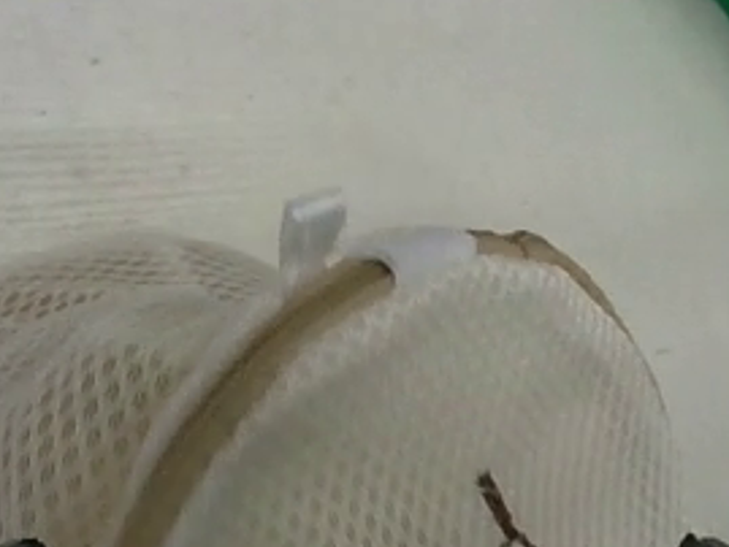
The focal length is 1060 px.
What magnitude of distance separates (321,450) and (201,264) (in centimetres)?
15.9

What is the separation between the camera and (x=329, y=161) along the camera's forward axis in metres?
0.34

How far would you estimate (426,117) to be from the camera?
1.190 feet

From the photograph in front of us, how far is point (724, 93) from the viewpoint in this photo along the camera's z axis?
441 millimetres

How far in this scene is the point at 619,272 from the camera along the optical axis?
1.321 ft

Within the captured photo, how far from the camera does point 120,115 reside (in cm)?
30.9

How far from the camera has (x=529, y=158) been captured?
0.38m

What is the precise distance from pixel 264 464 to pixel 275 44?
0.668ft

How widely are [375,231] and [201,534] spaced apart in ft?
0.67

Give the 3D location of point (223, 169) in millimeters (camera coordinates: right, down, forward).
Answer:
(-41, -30, 323)

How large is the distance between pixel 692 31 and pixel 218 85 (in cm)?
21.2

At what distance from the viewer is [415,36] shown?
0.36 m

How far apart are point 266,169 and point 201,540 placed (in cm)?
19.1

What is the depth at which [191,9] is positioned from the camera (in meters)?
0.32

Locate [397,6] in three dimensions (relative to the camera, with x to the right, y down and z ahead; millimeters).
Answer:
(11, -88, 360)

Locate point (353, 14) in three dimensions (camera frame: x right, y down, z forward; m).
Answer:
(-0.003, -0.083, 0.351)

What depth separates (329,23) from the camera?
1.136 ft
